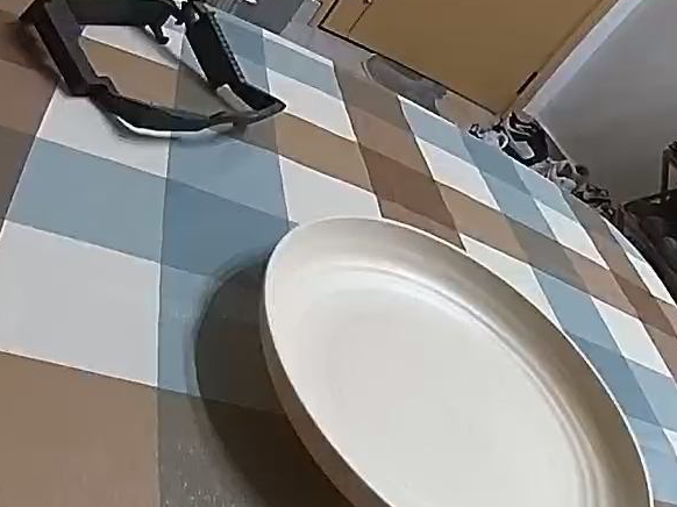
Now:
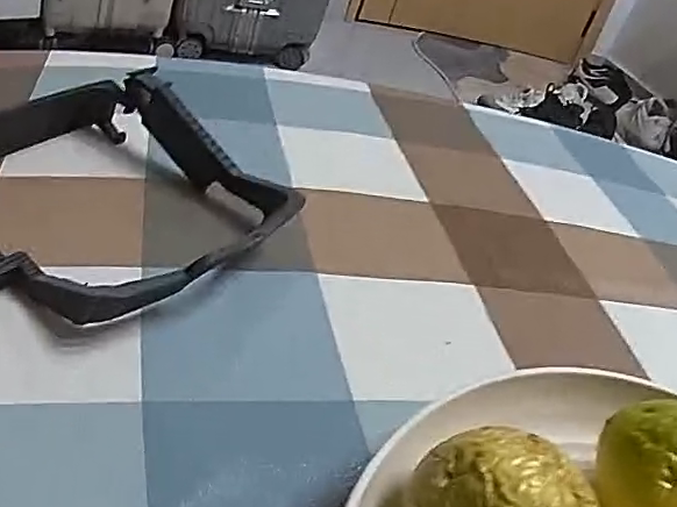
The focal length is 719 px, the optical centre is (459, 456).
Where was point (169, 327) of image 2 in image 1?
[185, 150]
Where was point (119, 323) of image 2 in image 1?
[156, 138]
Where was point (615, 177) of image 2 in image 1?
[497, 174]
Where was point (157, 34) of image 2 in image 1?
out of view
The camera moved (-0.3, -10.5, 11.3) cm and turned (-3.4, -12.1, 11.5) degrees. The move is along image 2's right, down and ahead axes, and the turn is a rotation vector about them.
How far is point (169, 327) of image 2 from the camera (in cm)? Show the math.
In image 1: (185, 150)
Lens distortion: too large to triangulate
Estimated depth ~ 21.4 cm
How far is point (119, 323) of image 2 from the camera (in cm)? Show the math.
In image 1: (156, 138)
Lens distortion: too large to triangulate
Estimated depth ~ 20.6 cm
